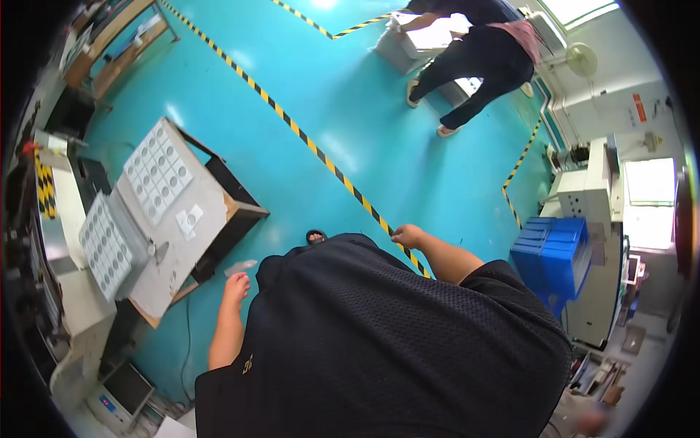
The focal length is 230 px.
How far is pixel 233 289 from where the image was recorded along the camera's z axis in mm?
503

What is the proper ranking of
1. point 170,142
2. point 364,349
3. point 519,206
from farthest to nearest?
point 519,206, point 170,142, point 364,349

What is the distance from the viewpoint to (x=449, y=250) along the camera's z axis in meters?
0.433

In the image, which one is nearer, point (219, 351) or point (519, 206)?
point (219, 351)

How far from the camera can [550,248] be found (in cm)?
122.7

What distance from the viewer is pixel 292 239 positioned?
50.85 inches

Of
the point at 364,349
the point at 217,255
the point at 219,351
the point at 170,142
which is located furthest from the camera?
the point at 217,255

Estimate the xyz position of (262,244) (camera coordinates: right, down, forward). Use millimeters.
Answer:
(-517, 138, 1271)

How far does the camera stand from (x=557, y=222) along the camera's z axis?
1281 mm

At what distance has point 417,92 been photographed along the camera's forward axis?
130.0 centimetres

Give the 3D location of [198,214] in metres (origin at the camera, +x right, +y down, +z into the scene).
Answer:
(-0.449, -0.019, 0.559)

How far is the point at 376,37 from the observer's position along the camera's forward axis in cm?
139.1

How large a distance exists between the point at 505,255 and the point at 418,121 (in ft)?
4.352

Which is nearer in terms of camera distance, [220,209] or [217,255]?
[220,209]

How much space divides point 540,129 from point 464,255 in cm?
274.7

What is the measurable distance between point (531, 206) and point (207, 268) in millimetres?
2688

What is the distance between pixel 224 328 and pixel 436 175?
147.3 centimetres

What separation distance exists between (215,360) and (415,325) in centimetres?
38.3

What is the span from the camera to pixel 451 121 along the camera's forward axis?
4.353 feet

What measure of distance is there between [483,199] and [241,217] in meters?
1.691

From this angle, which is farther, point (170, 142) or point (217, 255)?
point (217, 255)

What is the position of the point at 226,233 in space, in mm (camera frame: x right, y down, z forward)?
(-634, 64, 1036)

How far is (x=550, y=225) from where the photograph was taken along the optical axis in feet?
4.472
